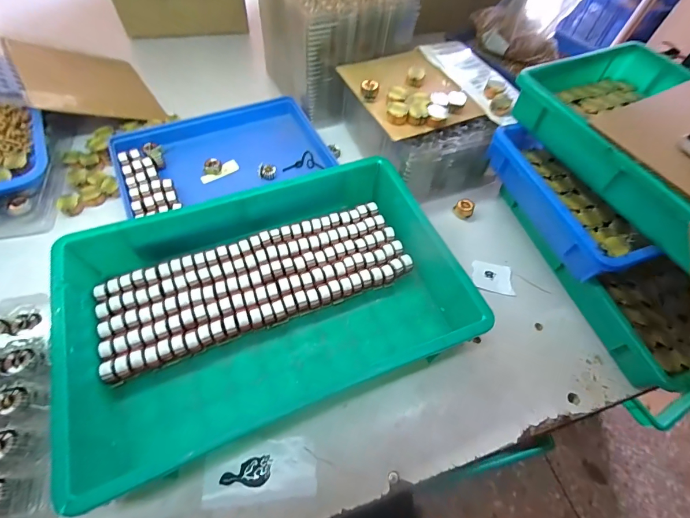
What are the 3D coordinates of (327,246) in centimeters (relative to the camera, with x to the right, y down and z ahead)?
(-2.5, -1.8, 48.5)

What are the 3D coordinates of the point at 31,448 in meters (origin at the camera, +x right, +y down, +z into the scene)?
(-0.299, 0.180, 0.327)

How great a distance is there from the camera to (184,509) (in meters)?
0.339

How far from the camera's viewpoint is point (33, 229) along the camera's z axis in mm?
488

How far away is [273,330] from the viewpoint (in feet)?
1.438

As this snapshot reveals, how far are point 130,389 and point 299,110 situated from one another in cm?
50.7

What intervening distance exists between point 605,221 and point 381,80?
0.399 m

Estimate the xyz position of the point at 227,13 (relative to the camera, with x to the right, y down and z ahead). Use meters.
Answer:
(-0.268, -0.560, 0.781)

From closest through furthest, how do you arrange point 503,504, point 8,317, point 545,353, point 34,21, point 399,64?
point 8,317
point 545,353
point 399,64
point 34,21
point 503,504

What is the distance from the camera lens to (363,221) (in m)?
0.511

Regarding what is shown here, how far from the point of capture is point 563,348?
45.6 cm

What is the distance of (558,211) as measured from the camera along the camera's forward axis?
0.417 meters

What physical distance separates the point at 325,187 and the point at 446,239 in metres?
0.205

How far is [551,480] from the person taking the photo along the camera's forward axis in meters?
1.012

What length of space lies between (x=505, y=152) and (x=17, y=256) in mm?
698

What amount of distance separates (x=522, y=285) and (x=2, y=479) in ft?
2.033

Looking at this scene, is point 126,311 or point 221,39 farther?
point 221,39

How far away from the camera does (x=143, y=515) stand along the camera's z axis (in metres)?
0.335

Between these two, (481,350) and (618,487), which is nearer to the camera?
(481,350)

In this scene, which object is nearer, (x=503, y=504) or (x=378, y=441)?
(x=378, y=441)

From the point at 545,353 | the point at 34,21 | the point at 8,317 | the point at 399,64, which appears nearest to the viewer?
the point at 8,317

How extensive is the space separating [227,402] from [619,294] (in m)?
0.539

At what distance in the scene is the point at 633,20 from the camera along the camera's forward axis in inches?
65.75
